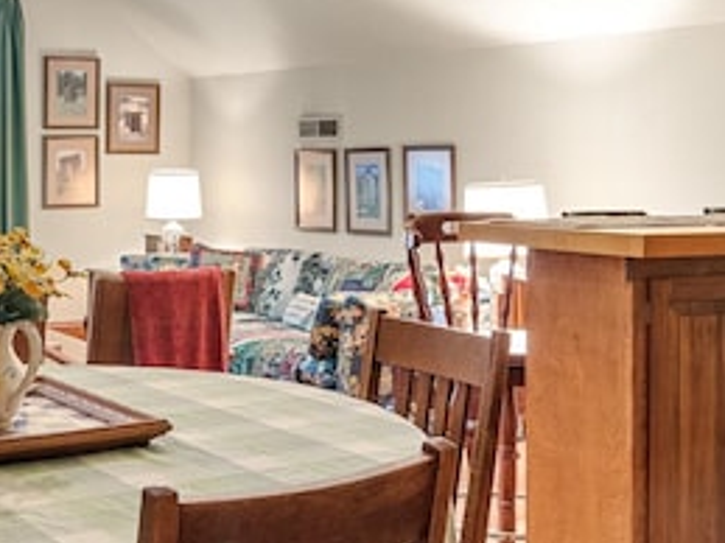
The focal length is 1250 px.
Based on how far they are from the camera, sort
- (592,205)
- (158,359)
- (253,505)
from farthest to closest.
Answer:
(592,205)
(158,359)
(253,505)

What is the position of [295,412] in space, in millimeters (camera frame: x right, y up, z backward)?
(-123, -251, -2261)

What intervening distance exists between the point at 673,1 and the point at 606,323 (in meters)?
2.45

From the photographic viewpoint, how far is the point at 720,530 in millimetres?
3081

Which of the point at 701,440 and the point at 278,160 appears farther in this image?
the point at 278,160

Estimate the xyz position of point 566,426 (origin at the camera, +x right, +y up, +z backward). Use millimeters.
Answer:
(467, -358, -3068)

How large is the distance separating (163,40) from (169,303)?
3.77 metres

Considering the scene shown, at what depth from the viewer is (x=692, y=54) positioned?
5.09m

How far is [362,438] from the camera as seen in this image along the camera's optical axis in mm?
2080

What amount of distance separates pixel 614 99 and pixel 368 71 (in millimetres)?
1747

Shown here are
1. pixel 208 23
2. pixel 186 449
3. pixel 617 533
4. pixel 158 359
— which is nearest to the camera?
pixel 186 449

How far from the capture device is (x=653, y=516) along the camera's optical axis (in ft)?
9.66

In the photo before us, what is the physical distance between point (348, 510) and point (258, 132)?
6.63 meters

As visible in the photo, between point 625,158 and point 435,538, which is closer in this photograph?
point 435,538

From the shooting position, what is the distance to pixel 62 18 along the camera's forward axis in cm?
770

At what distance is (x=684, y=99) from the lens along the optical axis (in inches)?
202

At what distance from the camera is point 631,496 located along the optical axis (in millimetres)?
2900

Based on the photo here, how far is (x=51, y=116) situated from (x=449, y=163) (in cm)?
281

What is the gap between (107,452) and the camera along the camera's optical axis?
1927mm

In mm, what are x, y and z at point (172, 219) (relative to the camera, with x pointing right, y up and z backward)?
(-1153, 312, -7508)

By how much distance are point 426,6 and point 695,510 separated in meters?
3.51

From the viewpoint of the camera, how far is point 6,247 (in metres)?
1.89

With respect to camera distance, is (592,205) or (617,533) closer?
(617,533)
